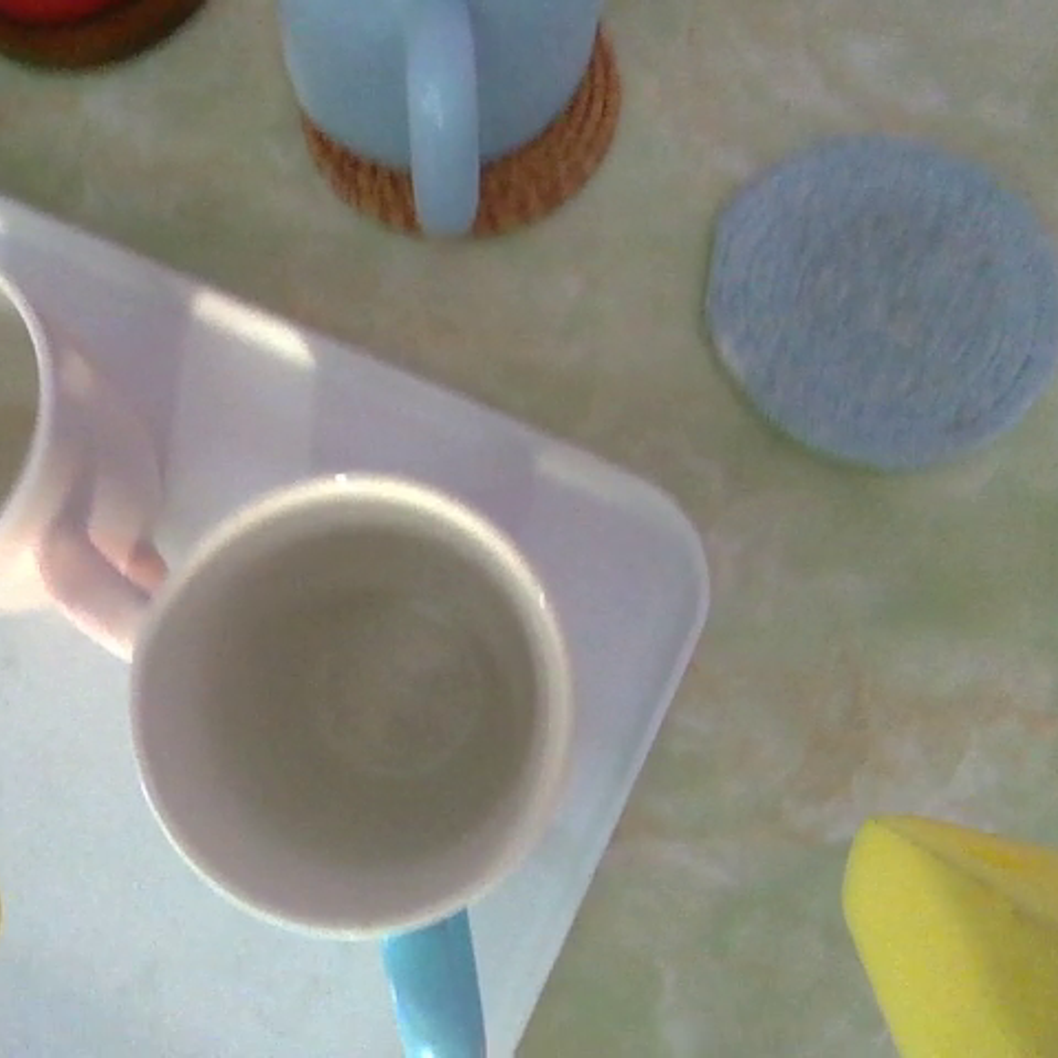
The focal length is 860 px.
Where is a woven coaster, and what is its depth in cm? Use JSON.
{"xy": [532, 181], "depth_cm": 28.1}
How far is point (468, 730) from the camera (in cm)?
24.7
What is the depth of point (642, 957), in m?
0.241
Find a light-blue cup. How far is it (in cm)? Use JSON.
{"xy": [428, 87], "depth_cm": 20.4}
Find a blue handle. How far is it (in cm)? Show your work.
Location: (428, 959)
Opposite edges: (393, 1000), (478, 983)
Apparent size = √((478 − 393)² + (1000 − 983)²) = 87 px
True size ≈ 1.7 cm
Distance = focal length × true size / apparent size = 860 × 1.7 / 87 = 16.8 cm
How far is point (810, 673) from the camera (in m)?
0.251
